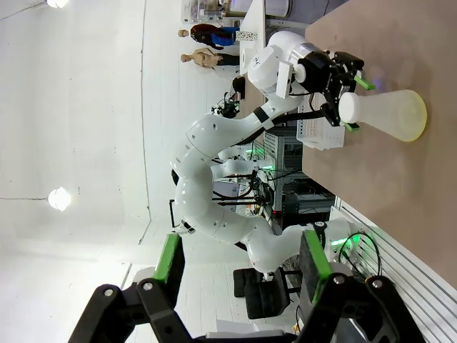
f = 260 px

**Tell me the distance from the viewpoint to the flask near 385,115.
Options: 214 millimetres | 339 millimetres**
339 millimetres

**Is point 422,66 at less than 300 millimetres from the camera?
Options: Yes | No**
No

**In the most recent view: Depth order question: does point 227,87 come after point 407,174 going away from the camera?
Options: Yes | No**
Yes

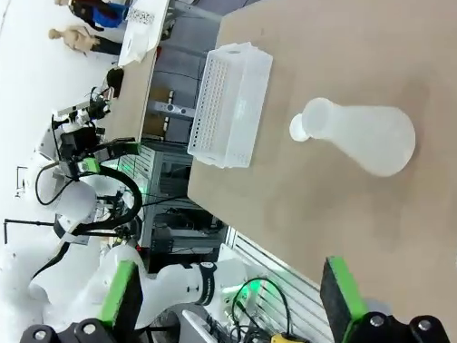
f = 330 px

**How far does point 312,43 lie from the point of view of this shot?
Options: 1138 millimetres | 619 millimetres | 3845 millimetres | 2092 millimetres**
619 millimetres

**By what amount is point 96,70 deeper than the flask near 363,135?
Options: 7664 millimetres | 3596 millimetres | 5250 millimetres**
3596 millimetres

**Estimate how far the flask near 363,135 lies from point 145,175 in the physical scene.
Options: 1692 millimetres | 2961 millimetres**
1692 millimetres

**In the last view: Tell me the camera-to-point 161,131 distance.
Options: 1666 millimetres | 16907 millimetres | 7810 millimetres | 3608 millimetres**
3608 millimetres

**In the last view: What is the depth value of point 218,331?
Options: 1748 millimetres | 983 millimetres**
983 millimetres

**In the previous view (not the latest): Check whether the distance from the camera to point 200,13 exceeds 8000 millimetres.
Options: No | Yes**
No

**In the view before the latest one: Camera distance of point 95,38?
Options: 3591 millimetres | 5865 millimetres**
3591 millimetres

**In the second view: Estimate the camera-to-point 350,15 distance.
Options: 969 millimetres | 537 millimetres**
537 millimetres

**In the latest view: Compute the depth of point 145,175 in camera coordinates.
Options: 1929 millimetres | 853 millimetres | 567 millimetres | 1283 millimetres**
1929 millimetres

